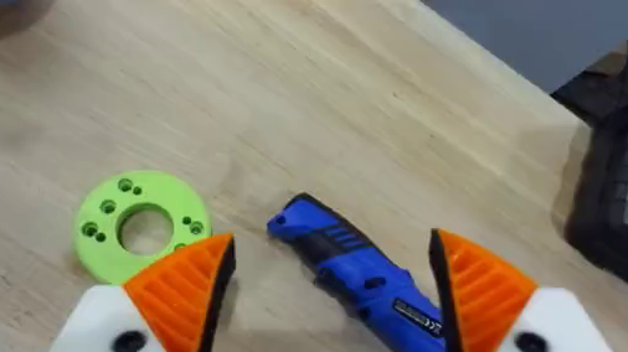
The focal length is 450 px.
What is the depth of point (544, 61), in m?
1.36
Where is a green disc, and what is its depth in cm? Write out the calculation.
Pixel: (143, 190)
Edges: (77, 251), (193, 189)
Apparent size = √((193 − 77)² + (251 − 189)²) = 132 px
Physical size ≈ 8.6 cm
Distance = focal length × physical size / apparent size = 450 × 8.6 / 132 = 29.3 cm
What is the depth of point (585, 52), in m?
1.28
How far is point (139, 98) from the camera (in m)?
0.36
